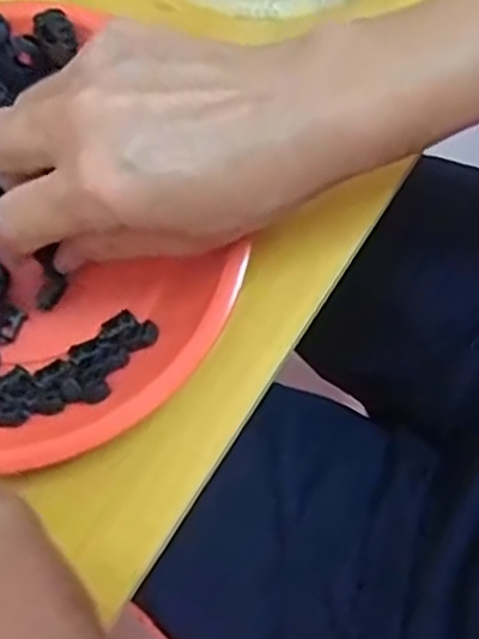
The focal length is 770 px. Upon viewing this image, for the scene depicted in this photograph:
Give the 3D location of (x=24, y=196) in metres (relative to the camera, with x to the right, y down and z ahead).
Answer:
(-0.072, -0.042, 0.278)

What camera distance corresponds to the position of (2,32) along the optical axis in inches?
13.74

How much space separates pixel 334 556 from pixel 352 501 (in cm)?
3.3

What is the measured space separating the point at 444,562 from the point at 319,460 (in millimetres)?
96

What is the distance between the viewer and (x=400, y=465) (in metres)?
0.444

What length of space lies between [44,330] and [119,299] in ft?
0.111

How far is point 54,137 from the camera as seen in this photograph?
268 millimetres

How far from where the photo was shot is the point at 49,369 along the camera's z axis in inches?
12.95

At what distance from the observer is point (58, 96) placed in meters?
0.269

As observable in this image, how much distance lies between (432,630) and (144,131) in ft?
0.938

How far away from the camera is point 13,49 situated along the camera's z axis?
1.157 feet

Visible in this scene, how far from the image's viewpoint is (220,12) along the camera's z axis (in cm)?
36.8

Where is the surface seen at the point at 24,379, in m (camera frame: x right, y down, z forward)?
(-0.085, 0.024, 0.328)

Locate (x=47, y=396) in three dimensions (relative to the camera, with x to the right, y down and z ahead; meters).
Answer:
(-0.074, 0.030, 0.318)

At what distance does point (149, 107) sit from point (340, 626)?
0.291 m

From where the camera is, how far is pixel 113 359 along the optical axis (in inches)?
12.75

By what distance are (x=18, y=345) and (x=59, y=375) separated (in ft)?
0.084

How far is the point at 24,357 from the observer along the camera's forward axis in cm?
33.6
